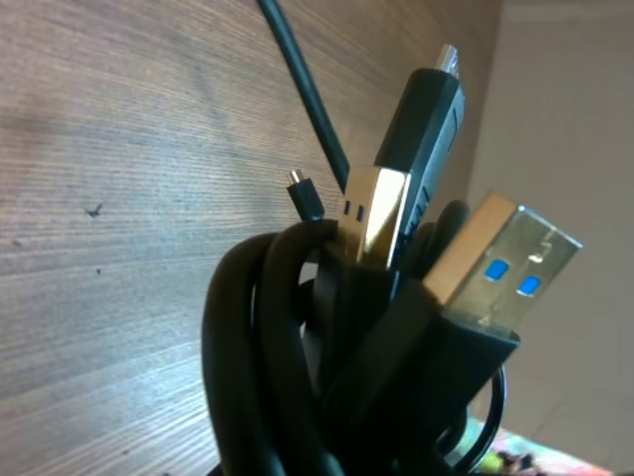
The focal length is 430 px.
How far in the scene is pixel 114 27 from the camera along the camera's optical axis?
0.22m

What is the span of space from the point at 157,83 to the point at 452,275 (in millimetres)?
228

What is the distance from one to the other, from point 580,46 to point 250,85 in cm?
67.5

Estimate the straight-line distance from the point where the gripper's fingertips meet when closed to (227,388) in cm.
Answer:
3.4

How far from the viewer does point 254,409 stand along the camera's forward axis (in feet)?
0.22

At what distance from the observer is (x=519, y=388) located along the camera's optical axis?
786mm

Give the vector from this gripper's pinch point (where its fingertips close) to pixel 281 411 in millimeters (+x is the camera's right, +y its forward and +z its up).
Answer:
(-10, -26, 6)

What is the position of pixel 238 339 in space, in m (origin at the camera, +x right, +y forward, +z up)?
(-0.013, 0.073, -0.017)

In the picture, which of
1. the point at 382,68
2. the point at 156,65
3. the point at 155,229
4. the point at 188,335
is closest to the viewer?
the point at 156,65

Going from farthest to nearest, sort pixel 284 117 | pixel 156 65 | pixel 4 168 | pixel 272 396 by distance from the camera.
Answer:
pixel 284 117 > pixel 156 65 > pixel 4 168 > pixel 272 396

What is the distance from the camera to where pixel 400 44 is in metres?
0.47

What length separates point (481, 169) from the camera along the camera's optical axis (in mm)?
801

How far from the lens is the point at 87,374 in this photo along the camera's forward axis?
0.25 meters

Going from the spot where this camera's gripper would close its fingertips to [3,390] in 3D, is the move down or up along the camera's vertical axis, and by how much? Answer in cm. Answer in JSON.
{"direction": "down", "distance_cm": 4.2}

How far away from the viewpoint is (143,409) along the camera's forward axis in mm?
292

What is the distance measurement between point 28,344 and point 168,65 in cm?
16.8

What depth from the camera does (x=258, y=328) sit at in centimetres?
7.6

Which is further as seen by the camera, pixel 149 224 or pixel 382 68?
pixel 382 68

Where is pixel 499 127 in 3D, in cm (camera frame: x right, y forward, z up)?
(34.1, 78.0, 20.6)

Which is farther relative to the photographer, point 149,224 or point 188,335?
point 188,335

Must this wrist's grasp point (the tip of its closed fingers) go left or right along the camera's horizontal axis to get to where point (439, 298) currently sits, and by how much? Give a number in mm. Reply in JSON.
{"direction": "right", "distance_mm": 18}

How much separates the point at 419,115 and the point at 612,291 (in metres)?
0.77

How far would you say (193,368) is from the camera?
0.32 metres

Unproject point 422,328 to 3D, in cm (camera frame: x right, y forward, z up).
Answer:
(1.9, 7.6, -1.6)

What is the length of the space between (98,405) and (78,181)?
0.444 ft

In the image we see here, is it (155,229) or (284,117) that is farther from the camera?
(284,117)

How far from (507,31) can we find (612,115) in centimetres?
24.0
